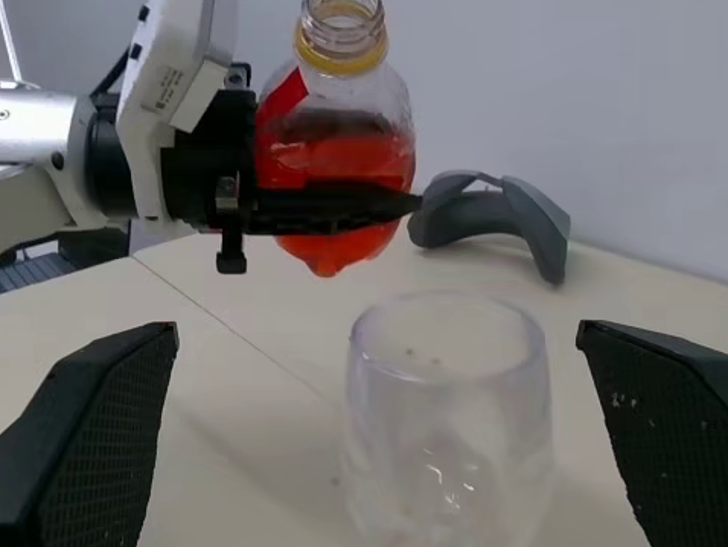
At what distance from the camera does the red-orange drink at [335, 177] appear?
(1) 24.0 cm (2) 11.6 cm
1
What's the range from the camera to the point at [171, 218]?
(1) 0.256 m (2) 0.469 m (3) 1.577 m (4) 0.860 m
1
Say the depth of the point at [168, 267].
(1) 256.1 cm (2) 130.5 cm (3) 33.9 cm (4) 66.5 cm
4
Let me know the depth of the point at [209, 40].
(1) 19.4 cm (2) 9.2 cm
1
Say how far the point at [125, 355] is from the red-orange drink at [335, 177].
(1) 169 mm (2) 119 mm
1
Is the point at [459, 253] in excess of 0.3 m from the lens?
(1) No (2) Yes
2
